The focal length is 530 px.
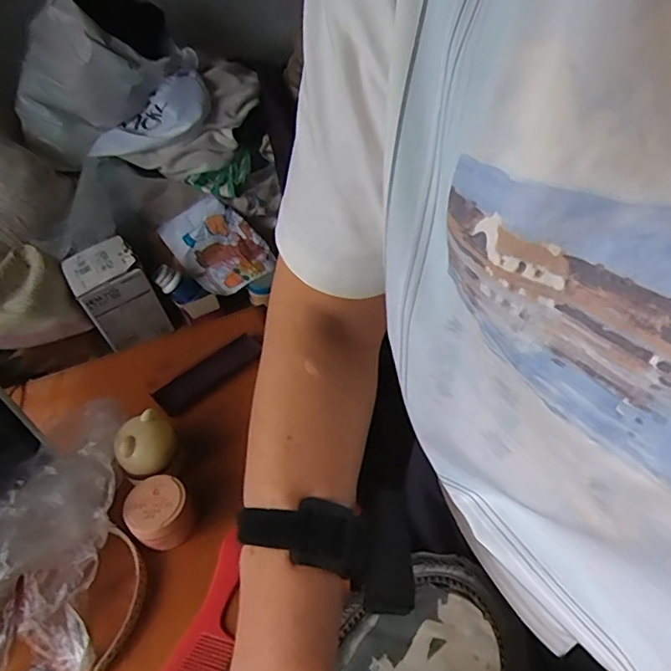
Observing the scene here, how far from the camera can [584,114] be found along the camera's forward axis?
15.9cm

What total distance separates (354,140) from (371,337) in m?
0.145

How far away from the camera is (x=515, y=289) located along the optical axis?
0.195 meters

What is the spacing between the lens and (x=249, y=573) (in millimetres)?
301

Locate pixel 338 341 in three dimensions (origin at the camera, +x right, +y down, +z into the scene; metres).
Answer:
(0.002, 0.004, 0.335)

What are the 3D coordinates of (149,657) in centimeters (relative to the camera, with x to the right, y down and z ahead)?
(-17.3, 29.9, 49.3)

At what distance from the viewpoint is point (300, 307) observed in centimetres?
31.9

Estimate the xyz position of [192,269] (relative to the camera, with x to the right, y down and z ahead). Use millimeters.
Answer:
(-279, -128, 1039)

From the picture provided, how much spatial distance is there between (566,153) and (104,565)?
1.866ft

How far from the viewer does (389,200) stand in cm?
23.9

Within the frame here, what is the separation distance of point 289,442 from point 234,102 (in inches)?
43.32

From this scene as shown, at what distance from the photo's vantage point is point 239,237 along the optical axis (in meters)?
1.092

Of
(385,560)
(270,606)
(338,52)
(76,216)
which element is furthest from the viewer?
(76,216)

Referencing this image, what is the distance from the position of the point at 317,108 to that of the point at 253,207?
35.43 inches

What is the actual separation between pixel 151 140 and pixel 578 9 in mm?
1183

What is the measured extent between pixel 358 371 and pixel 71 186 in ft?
3.560

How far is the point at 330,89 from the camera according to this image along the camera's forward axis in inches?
9.56

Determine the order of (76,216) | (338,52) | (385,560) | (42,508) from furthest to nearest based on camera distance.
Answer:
(76,216)
(42,508)
(385,560)
(338,52)

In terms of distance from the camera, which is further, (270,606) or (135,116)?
(135,116)

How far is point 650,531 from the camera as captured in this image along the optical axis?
190mm

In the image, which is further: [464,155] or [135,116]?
[135,116]

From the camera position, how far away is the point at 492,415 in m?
0.250

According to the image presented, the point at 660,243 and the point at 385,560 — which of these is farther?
the point at 385,560
